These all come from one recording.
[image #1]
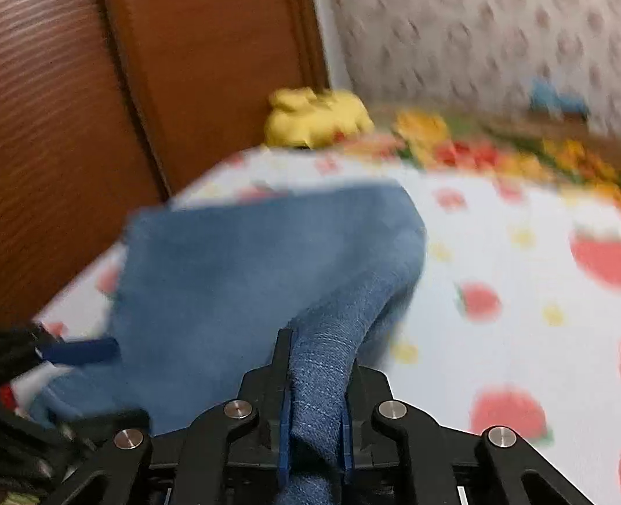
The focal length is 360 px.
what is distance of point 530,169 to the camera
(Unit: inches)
36.3
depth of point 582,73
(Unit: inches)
53.9
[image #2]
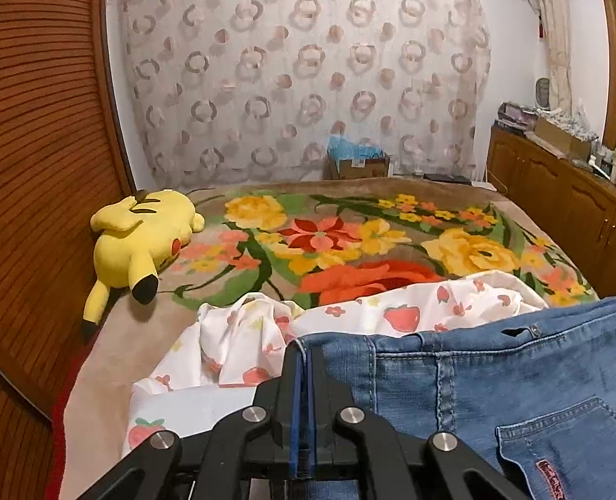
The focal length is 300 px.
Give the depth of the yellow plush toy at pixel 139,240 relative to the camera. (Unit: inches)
24.8
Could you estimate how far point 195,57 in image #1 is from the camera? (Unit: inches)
33.6
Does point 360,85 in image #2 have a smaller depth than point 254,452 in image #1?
No.
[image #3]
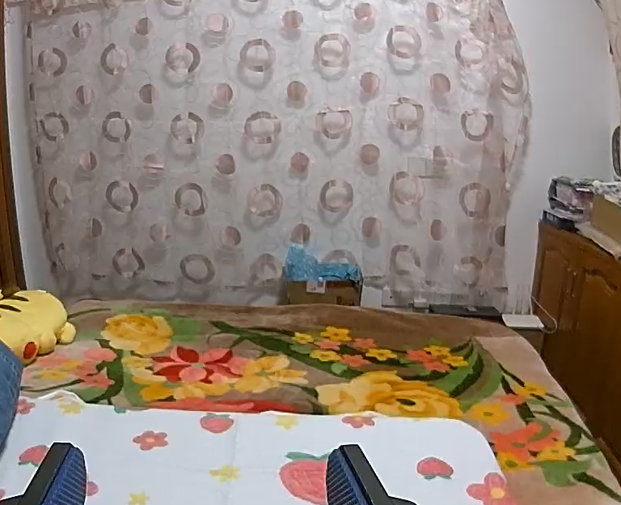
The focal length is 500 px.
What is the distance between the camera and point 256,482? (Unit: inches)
15.8
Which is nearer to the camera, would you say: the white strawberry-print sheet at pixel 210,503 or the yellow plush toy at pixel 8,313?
white strawberry-print sheet
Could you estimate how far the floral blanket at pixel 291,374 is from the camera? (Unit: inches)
46.6
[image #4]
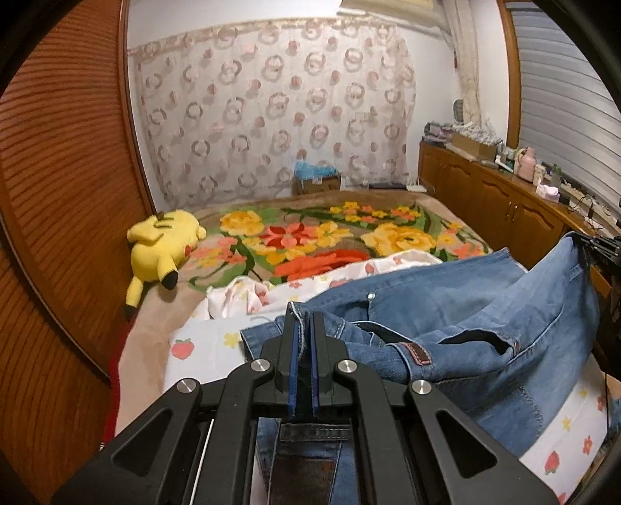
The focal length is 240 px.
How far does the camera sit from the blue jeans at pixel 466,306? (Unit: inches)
10.6
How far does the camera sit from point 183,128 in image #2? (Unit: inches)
66.3
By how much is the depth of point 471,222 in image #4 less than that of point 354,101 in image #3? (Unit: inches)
26.0
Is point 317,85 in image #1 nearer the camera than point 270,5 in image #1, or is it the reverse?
point 270,5 in image #1
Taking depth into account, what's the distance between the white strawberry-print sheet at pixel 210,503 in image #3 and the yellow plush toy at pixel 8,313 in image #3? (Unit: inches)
38.8
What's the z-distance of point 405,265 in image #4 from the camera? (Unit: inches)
26.9
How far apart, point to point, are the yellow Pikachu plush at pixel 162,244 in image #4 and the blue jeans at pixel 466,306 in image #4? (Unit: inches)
33.8
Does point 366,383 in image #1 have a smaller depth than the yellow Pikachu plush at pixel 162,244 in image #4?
Yes.
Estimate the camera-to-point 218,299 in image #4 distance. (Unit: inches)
22.5
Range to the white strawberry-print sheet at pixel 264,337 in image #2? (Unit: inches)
17.1
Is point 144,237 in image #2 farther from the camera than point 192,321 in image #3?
No.
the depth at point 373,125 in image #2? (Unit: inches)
69.6
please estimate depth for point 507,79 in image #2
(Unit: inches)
60.0
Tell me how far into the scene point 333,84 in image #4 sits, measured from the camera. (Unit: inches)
60.3
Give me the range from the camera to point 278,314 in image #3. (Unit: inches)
60.6
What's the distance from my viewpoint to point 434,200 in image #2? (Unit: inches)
43.4
